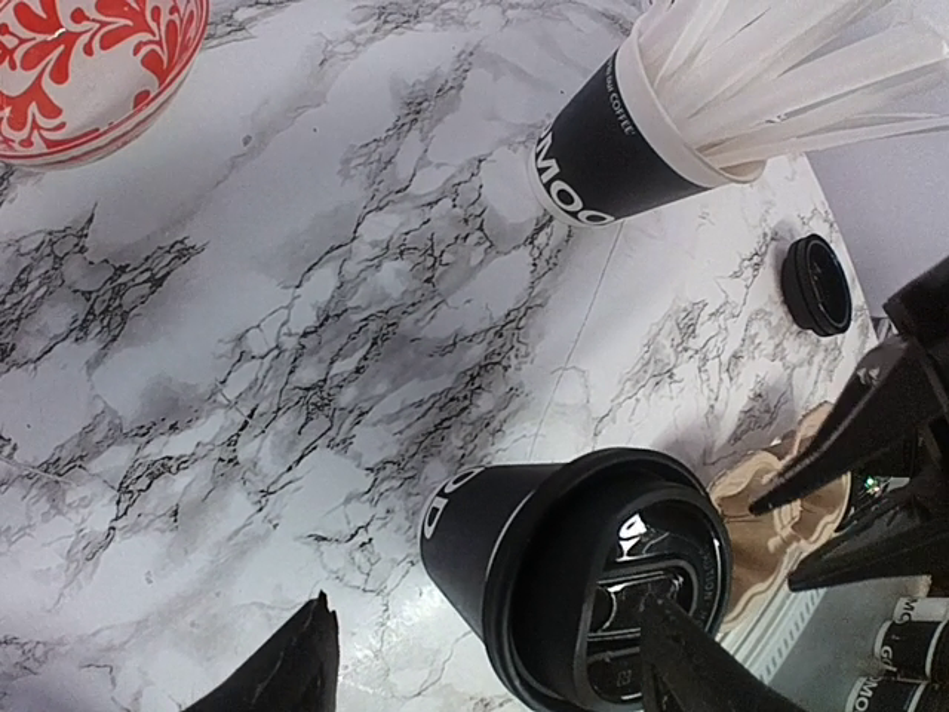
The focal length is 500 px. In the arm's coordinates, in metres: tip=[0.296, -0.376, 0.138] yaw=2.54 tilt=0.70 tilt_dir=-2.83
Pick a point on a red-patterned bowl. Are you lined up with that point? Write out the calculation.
Red-patterned bowl: pixel (91, 67)
Spot straight below the gripper: (354, 517)
Offset right in the picture ~ -0.143 m
Offset up in the picture ~ 0.201 m
Picture right, in the arm's axes = (cos(yaw), sin(yaw)) = (cos(2.54), sin(2.54)) = (-0.824, 0.566)
Picture up, in the arm's axes = (-sin(yaw), cos(yaw)) = (-0.566, -0.824)
Move = offset right * picture right + offset up * picture up = -0.143 * (-0.824, 0.566) + 0.201 * (-0.566, -0.824) = (0.004, -0.247) m
Target = tip + move = (0.296, -0.376) + (0.004, -0.247) = (0.300, -0.623) m
Length of the move = sqrt(0.004**2 + (-0.247)**2) = 0.247 m
Lined up (within 0.02 m)? 0.247 >= 0.02, so no
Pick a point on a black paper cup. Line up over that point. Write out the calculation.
Black paper cup: pixel (614, 159)
Spot straight below the gripper: (354, 517)
Offset right in the picture ~ 0.096 m
Offset up in the picture ~ 0.155 m
Picture right, in the arm's axes = (cos(yaw), sin(yaw)) = (cos(2.54), sin(2.54)) = (-0.824, 0.566)
Picture up, in the arm's axes = (-sin(yaw), cos(yaw)) = (-0.566, -0.824)
Move = offset right * picture right + offset up * picture up = 0.096 * (-0.824, 0.566) + 0.155 * (-0.566, -0.824) = (-0.167, -0.073) m
Target = tip + move = (0.296, -0.376) + (-0.167, -0.073) = (0.129, -0.449) m
Length of the move = sqrt((-0.167)**2 + (-0.073)**2) = 0.182 m
Lined up before moving (within 0.02 m)? 0.182 >= 0.02, so no
